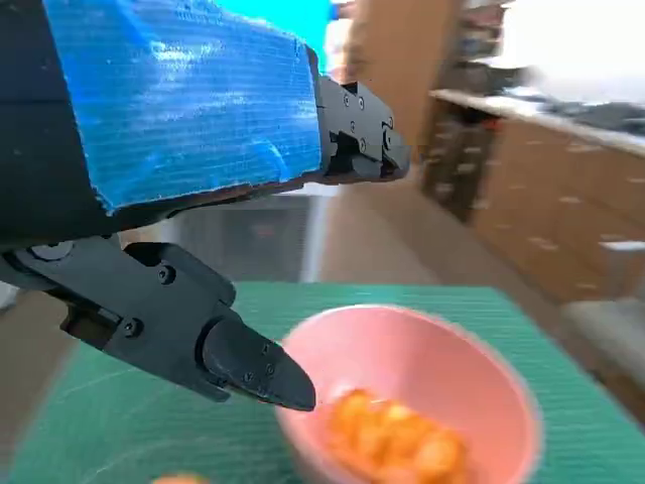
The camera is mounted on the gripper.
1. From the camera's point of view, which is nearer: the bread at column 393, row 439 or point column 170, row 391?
bread at column 393, row 439
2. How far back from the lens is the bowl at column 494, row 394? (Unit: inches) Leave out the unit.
12.6
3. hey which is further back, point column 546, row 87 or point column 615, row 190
point column 546, row 87
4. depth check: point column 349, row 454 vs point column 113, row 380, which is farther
point column 113, row 380
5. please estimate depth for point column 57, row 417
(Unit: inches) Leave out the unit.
13.1
